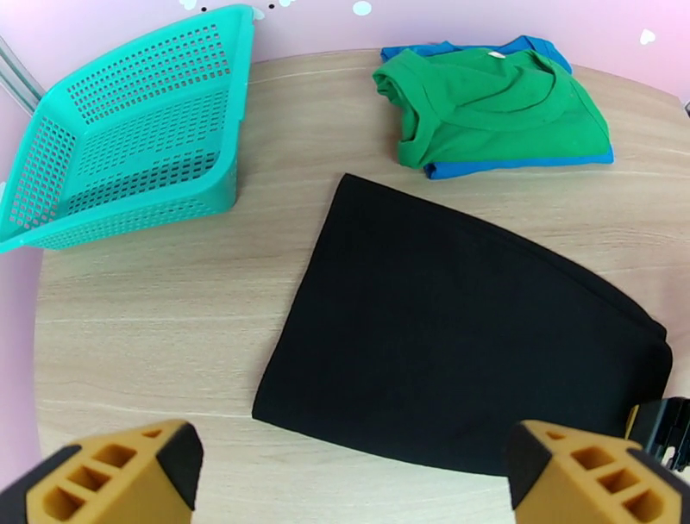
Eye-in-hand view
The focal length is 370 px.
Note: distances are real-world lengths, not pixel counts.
straight-line distance the point at x=213, y=43 to the point at x=354, y=224: 28.4 cm
distance the point at x=624, y=329 to the point at x=358, y=450: 29.3 cm
closer to viewer the point at x=508, y=383 vs the point at x=213, y=43: The point at x=508, y=383
farther of the point at x=358, y=450 and the point at x=354, y=224: The point at x=354, y=224
real distance the point at x=498, y=271 to the point at x=500, y=448: 16.1 cm
the point at x=498, y=271 distance from viewpoint: 31.0 cm
